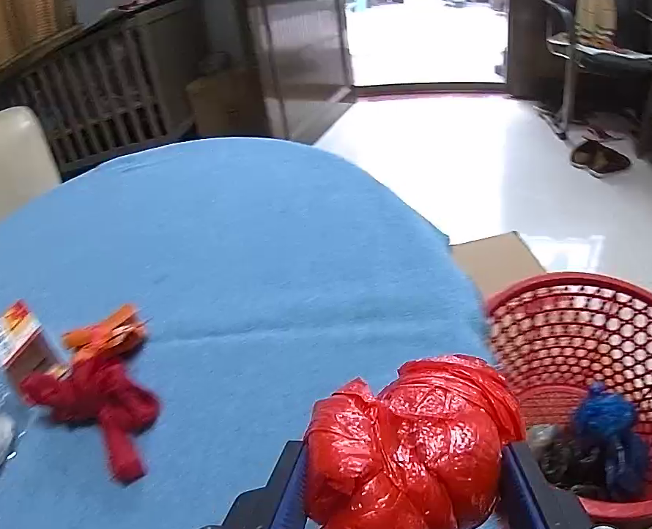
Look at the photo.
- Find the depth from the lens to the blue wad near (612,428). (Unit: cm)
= 31
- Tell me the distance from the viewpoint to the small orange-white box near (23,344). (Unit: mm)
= 300
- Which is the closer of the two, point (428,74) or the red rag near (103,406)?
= red rag near (103,406)
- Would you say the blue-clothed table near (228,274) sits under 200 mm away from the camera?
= no
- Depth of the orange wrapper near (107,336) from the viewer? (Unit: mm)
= 319
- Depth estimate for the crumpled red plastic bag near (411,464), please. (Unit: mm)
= 99
